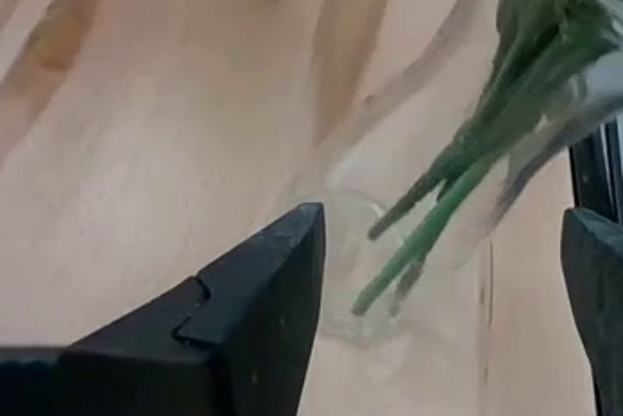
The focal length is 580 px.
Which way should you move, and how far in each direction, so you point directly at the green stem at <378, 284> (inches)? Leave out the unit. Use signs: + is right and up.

(-0.7, -2.3)

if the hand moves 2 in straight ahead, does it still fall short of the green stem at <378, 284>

yep

